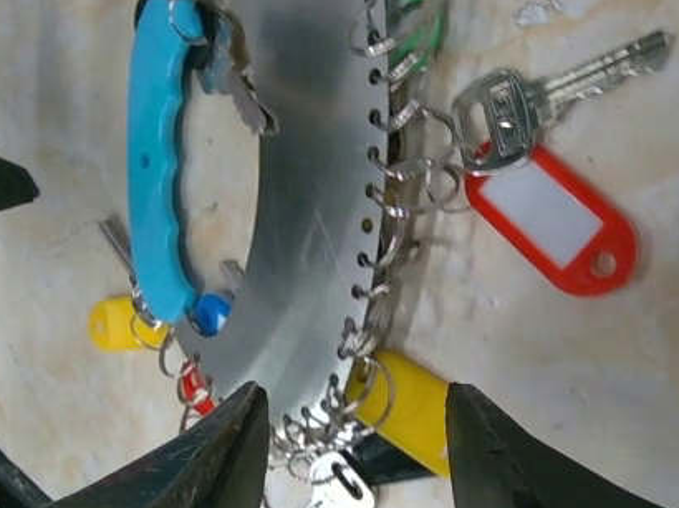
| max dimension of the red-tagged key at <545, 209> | 3.9 centimetres |
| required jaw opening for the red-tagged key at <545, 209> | 2.2 centimetres |
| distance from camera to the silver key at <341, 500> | 21.3 centimetres |
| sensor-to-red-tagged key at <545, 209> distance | 15.6 centimetres |
